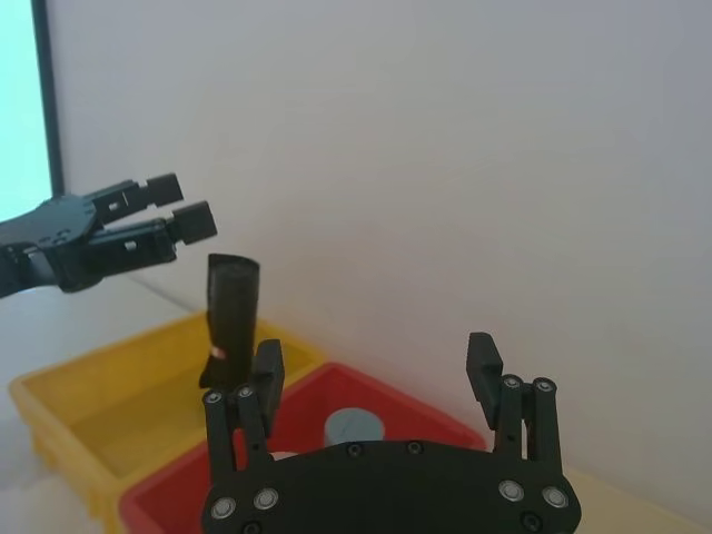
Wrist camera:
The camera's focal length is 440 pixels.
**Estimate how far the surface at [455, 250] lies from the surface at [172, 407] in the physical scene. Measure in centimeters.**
33.6 cm.

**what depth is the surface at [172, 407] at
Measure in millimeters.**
463 mm.

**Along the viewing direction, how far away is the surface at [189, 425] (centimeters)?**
44.3 cm.

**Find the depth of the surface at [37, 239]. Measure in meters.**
0.208 m.

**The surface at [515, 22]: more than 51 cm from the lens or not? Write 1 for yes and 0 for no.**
0

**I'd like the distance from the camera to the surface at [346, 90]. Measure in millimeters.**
433 mm.

